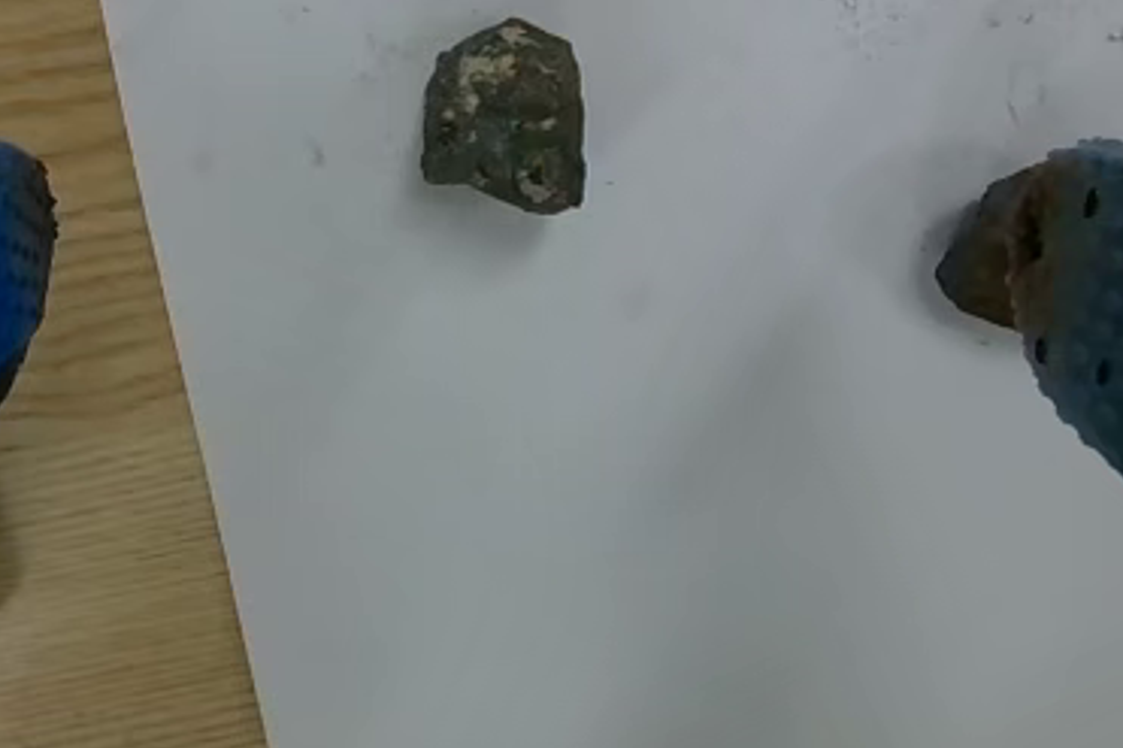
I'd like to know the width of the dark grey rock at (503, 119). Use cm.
2.1
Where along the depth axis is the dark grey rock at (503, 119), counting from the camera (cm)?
16.0
